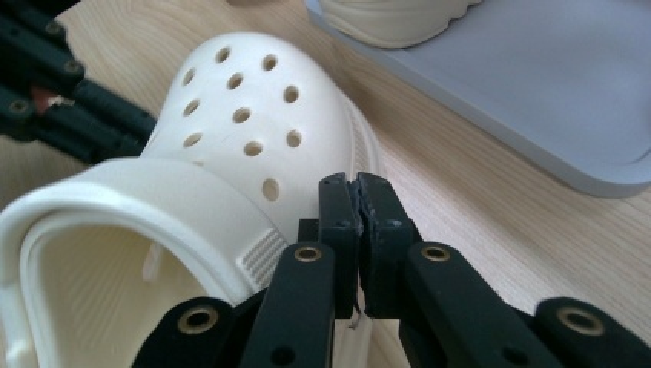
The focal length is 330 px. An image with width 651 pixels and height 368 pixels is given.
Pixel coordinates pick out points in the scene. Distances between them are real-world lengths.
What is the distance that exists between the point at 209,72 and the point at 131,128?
4.7 cm

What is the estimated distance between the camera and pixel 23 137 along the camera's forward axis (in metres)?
0.134

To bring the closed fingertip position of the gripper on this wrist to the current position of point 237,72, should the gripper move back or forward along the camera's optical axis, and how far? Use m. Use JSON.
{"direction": "forward", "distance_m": 0.028}

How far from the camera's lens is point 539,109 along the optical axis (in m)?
0.162

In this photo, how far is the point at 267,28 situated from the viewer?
264 mm

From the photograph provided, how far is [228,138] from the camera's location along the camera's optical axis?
0.355ft

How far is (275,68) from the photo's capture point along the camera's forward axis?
144 millimetres

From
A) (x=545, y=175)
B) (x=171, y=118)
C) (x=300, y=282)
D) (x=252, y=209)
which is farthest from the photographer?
(x=545, y=175)

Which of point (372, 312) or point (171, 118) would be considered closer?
point (372, 312)

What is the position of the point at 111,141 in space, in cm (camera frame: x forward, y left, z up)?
(14.6, 9.4, 1.8)

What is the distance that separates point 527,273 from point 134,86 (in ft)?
0.979

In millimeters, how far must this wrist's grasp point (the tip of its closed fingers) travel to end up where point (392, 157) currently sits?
78

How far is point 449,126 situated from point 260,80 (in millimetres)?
105

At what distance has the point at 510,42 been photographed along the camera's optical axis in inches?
7.38

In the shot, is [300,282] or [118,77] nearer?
[300,282]

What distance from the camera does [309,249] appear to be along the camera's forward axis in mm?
72

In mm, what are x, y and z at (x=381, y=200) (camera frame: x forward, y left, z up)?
(87, -15, -4)

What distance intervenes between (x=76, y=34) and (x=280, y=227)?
14.96 inches

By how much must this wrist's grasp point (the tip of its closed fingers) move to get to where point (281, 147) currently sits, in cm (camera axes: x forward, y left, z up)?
(0.1, 2.3, 1.9)

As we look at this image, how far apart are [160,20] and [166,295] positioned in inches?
10.70

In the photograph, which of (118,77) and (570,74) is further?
(118,77)

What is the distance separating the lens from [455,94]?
0.179 m

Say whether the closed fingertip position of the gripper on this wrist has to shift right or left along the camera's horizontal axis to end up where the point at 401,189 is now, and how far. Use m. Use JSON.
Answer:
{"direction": "right", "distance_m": 0.031}

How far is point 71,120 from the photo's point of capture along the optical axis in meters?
0.140

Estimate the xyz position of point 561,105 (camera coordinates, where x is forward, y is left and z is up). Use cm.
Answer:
(16.0, -11.5, 3.8)

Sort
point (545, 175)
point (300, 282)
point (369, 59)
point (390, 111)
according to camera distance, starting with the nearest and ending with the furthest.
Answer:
point (300, 282)
point (545, 175)
point (390, 111)
point (369, 59)

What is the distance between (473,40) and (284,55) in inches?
4.65
